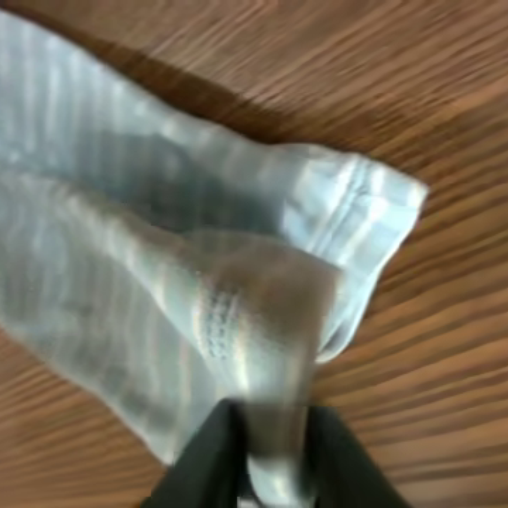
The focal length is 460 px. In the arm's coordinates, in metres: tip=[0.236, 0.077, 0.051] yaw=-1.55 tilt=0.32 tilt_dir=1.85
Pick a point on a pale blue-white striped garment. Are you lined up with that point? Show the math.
Pale blue-white striped garment: at (168, 247)
Going straight down, the gripper lands at: (281, 420)
Offset right in the picture ≈ -0.050 m
Offset up in the picture ≈ 0.010 m
Picture right, in the arm's axes = (cos(yaw), sin(yaw)) = (cos(-1.55), sin(-1.55)) = (0.021, -1.000)
Picture up, in the arm's axes = (-sin(yaw), cos(yaw)) = (1.000, 0.021)
Move = offset right × picture right + offset up × picture up = -0.050 × (0.021, -1.000) + 0.010 × (1.000, 0.021) = (0.009, 0.050) m
New position = tip + move = (0.236, 0.077) + (0.009, 0.050) = (0.245, 0.127) m
Distance to move = √(0.009² + 0.050²) = 0.051 m
Lined up (within 0.02 m)? 0.051 ≥ 0.02, so no
